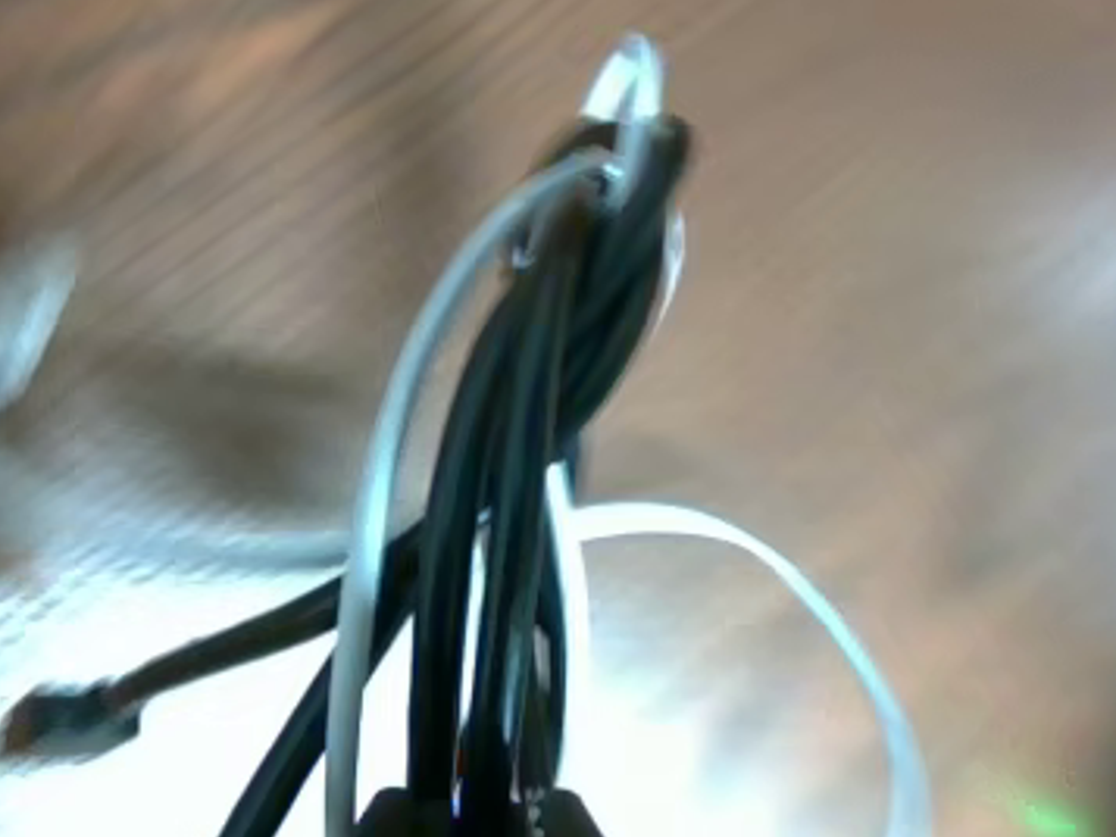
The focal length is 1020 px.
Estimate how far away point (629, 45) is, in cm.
20.6
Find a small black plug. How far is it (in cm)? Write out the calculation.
Pixel: (60, 726)
Edge pixels: (1, 726), (135, 726)
Size in pixels = 135 − 1 = 134 px
Actual size ≈ 2.4 cm
Depth = focal length × actual size ÷ size in pixels = 1020 × 2.4 ÷ 134 = 18.3 cm
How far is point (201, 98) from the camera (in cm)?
17.8
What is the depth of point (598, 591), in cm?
23.6
